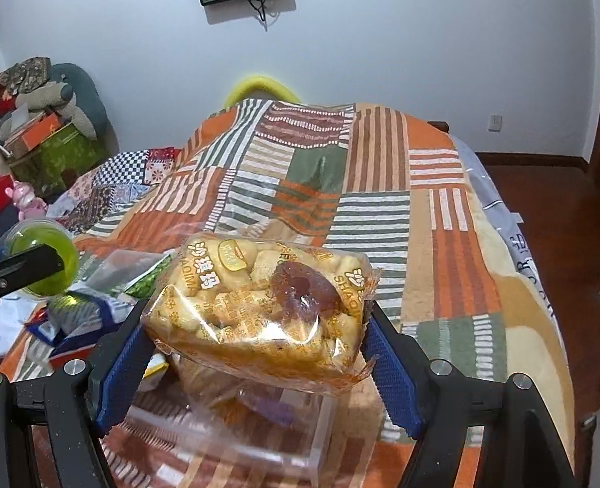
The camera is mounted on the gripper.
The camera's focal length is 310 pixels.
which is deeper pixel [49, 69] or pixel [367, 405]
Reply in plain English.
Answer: Pixel [49, 69].
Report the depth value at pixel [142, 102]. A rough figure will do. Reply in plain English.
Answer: The camera is 1.39 meters from pixel [142, 102].
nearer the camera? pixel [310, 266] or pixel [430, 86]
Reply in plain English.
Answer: Pixel [310, 266] is closest.
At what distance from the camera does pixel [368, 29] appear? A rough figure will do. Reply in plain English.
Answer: 1.13 meters, roughly.
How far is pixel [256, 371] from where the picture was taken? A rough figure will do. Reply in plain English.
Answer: 0.09 meters from the camera.
